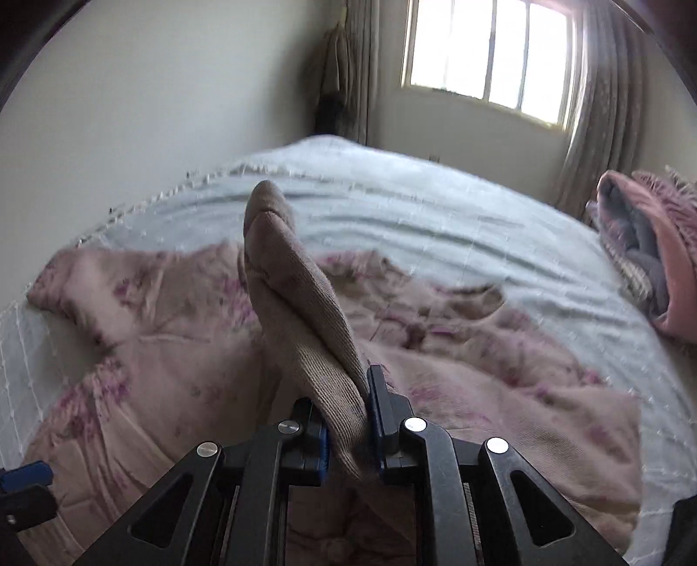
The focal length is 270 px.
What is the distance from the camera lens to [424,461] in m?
0.063

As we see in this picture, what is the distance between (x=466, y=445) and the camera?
7.2 cm

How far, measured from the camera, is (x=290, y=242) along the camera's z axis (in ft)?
0.346

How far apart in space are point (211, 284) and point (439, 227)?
42.8cm

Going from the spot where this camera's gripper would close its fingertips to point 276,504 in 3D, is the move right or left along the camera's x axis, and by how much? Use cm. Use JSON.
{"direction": "left", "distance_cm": 1.8}

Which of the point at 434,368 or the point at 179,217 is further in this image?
the point at 179,217

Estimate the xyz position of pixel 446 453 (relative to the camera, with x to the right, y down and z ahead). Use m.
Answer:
(0.027, 0.042, 0.064)

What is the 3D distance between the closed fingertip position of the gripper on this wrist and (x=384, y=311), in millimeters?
124

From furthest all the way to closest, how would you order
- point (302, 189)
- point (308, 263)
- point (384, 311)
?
1. point (302, 189)
2. point (384, 311)
3. point (308, 263)

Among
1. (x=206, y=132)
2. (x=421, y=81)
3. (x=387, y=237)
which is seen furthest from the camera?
(x=421, y=81)

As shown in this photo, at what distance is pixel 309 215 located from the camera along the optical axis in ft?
1.601

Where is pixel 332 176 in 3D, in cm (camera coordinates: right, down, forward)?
(-5.1, -36.4, 70.6)

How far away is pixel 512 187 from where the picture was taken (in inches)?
71.25

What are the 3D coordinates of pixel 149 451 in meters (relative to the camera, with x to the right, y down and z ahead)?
(-0.129, 0.095, 0.118)

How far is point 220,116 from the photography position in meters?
1.207

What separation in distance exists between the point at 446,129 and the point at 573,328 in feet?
7.017

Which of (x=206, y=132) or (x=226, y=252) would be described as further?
(x=206, y=132)

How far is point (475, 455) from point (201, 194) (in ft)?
2.369

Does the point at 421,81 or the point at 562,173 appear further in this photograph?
the point at 421,81

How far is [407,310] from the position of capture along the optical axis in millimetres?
249

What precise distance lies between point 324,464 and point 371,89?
98.01 inches

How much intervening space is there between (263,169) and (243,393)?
757 mm

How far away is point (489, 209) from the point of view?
669 millimetres

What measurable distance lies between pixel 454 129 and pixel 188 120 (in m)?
1.949

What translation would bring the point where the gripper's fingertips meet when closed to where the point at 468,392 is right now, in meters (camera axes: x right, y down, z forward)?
(0.085, 0.027, 0.045)

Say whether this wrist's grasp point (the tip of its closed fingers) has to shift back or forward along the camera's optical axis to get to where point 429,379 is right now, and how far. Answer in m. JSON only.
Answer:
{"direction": "forward", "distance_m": 0.050}

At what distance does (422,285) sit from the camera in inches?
11.11
